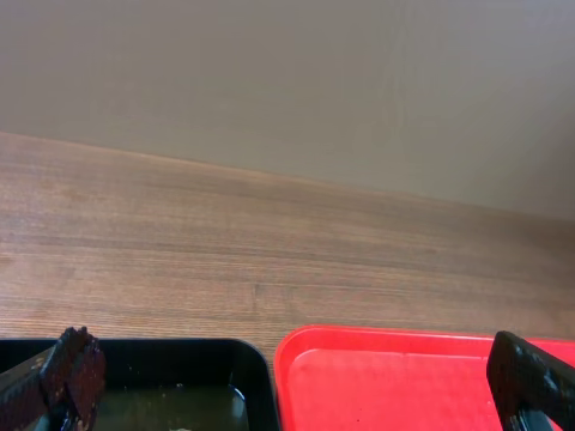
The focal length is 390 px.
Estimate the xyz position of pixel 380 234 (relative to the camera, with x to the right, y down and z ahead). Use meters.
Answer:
(0.130, 0.026, 0.542)

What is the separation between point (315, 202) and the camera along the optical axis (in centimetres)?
57.5

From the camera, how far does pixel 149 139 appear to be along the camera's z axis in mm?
576

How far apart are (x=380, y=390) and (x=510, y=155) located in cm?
56.4

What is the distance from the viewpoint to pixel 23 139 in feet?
1.74

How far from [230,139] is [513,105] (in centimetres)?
47.2

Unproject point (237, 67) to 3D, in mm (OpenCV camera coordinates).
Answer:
(-69, -207, 544)

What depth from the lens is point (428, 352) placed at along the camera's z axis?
0.35 m

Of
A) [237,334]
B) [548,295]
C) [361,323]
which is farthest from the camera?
[548,295]

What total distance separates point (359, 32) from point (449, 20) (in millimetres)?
135

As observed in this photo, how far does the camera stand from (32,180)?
0.45 meters

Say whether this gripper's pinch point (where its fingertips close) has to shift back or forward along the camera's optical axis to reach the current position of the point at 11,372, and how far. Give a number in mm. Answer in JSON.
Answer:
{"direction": "back", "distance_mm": 23}

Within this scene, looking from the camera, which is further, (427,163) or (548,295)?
(427,163)

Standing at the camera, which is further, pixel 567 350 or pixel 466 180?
pixel 466 180

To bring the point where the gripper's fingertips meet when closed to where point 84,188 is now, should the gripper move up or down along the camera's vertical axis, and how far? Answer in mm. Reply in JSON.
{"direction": "up", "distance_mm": 66}

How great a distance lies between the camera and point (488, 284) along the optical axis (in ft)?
1.61

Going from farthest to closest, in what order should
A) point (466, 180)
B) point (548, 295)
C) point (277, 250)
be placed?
point (466, 180) → point (548, 295) → point (277, 250)

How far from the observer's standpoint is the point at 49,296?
313 mm

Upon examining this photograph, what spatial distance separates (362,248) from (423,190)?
0.27m

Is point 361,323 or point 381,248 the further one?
point 381,248

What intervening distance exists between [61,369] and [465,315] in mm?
429

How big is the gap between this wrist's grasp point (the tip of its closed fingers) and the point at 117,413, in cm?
20.4

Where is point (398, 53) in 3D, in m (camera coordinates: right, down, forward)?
(0.163, -0.239, 0.567)

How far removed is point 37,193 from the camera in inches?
16.94

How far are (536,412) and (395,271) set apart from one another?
39.8 cm

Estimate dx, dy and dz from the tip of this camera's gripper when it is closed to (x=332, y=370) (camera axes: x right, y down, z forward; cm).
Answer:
(3.5, 9.1, 21.7)

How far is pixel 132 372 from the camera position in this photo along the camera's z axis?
0.834 ft
